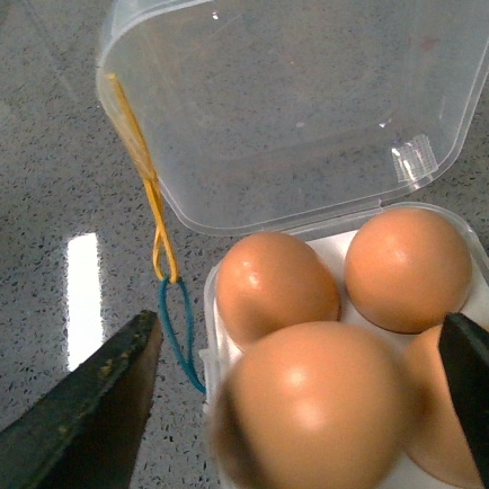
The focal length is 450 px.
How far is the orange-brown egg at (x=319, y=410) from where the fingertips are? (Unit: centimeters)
1.9 cm
